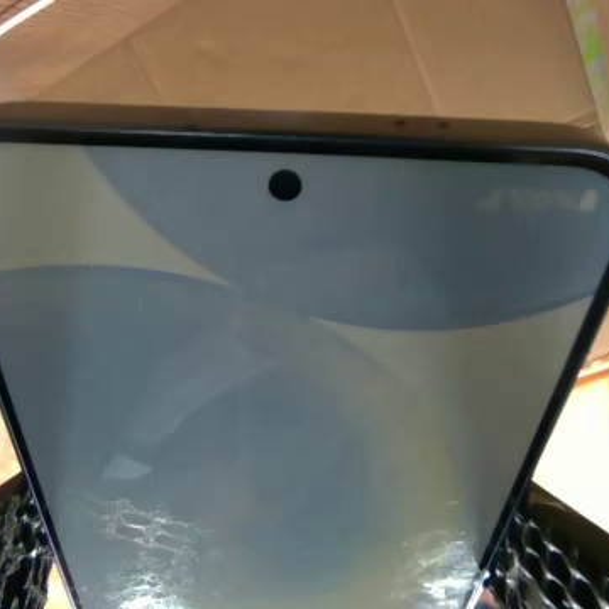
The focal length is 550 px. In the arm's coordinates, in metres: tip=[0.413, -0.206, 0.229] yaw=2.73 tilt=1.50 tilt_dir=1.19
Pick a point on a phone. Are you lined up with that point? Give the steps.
Phone: pixel (288, 296)
Spot straight below the gripper: (278, 500)
Gap right in the image ≈ 0.022 m
Gap up in the image ≈ 0.015 m
Image right, in the arm's axes = (cos(yaw), sin(yaw)) = (cos(2.73), sin(2.73)) = (-0.916, 0.400)
Image up, in the arm's axes = (-sin(yaw), cos(yaw)) = (-0.400, -0.916)
Move = gap right × image right + gap up × image up = 0.022 × (-0.916, 0.400) + 0.015 × (-0.400, -0.916) = (-0.026, -0.005) m
Target = tip + move = (0.413, -0.206) + (-0.026, -0.005) = (0.387, -0.211) m
Length of the move = √((-0.026)² + (-0.005)²) = 0.026 m
Lined up (within 0.02 m)? 0.026 ≥ 0.02, so no
